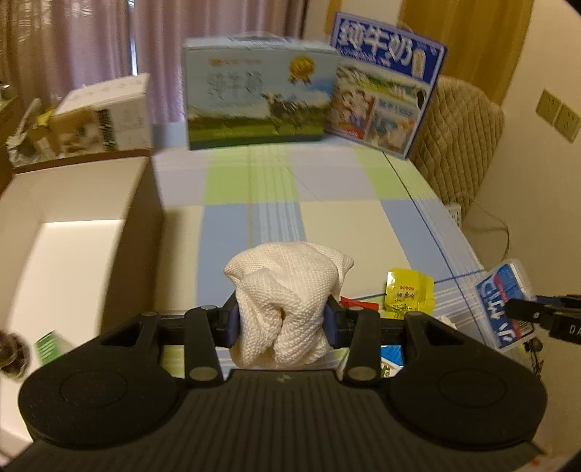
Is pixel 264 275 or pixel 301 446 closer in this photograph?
pixel 301 446

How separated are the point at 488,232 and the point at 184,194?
984 mm

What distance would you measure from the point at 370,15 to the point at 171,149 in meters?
0.622

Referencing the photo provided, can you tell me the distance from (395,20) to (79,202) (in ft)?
2.399

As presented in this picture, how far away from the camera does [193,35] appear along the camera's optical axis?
1.019 meters

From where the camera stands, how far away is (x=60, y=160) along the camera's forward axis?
0.256 meters

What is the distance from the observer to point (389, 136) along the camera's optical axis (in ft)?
1.754

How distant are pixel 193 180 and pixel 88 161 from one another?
0.606 feet

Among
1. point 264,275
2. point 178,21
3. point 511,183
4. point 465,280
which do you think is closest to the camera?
point 264,275

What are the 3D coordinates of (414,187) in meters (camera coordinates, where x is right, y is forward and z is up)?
(0.259, 0.490, 0.083)

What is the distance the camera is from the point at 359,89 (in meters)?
0.490

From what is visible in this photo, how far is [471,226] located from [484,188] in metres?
0.165

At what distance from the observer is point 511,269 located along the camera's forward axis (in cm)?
17.6

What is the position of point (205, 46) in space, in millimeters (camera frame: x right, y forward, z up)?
(-125, 344, 291)

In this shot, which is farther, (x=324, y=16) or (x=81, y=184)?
(x=324, y=16)

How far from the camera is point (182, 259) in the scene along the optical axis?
0.324 m

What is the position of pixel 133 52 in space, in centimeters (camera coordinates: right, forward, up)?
(-74.0, 96.3, 87.2)

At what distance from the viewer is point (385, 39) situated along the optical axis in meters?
0.395

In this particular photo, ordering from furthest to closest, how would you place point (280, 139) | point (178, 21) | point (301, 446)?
point (178, 21) → point (280, 139) → point (301, 446)

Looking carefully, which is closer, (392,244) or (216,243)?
(216,243)

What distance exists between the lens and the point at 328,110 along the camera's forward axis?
549 mm

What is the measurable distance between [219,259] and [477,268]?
1.347 ft

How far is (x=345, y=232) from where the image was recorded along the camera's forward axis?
15.30 inches
